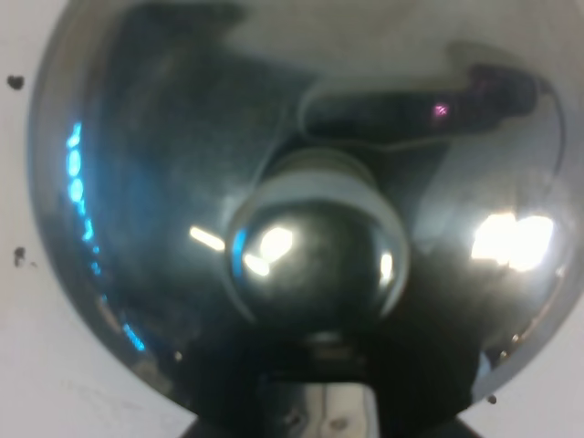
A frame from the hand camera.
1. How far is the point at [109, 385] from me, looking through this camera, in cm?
Approximately 19.2 centimetres.
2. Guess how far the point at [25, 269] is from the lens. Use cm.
The depth is 18.7 centimetres.
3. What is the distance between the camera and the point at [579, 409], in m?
The camera is 0.181 metres from the point at [579, 409].
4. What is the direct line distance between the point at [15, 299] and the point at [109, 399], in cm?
4.7 centimetres or so.
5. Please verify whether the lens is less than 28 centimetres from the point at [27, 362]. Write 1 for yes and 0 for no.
1
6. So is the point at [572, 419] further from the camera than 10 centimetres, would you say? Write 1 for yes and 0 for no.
1
